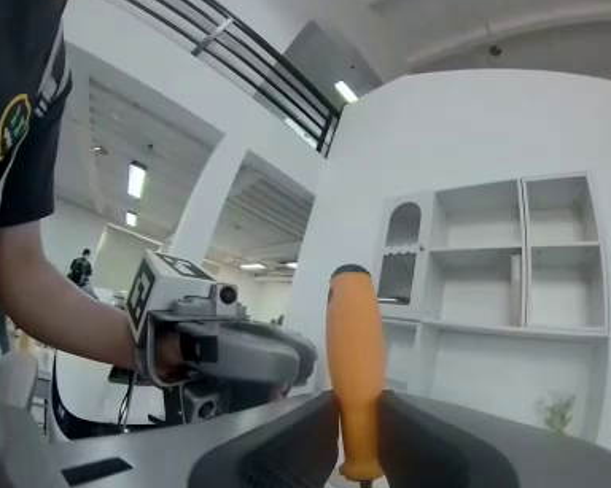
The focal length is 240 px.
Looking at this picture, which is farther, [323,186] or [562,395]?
[323,186]

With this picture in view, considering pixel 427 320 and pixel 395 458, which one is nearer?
pixel 395 458

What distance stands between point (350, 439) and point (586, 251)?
1030 mm

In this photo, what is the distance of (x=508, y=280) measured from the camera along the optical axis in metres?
0.807

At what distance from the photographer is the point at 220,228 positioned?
4.186 metres

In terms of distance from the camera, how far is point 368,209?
163.4 centimetres

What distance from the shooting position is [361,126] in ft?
7.093

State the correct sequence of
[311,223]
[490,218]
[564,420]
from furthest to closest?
[311,223], [490,218], [564,420]

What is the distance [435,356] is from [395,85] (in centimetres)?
243.8

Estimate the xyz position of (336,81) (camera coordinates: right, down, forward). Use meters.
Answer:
(0.429, -2.966, 4.029)

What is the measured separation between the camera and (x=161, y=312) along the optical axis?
0.633 feet

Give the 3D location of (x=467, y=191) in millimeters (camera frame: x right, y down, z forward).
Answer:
(726, -265, 941)

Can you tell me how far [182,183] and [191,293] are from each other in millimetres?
2941

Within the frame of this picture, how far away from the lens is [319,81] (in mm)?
3985

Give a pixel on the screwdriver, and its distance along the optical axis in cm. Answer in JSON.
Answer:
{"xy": [355, 372], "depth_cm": 9.7}

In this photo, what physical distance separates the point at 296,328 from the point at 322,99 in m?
2.386

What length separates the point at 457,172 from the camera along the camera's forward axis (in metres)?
1.192

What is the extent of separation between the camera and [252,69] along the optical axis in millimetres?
2100
